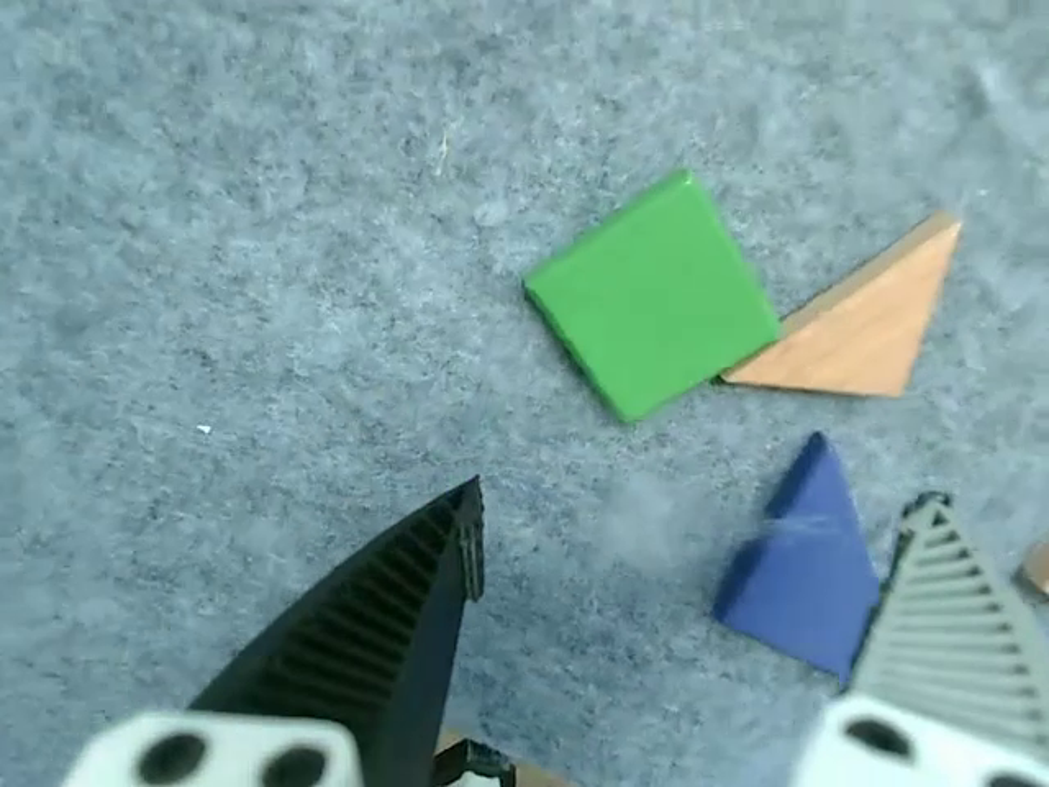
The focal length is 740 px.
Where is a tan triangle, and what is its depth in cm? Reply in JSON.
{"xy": [856, 325], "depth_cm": 13.5}
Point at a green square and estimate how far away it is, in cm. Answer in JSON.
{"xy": [654, 295], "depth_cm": 13.2}
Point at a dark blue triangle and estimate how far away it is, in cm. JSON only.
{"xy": [802, 563], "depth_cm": 15.8}
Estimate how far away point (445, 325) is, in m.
0.144
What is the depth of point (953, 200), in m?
0.134
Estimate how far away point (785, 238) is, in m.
0.138
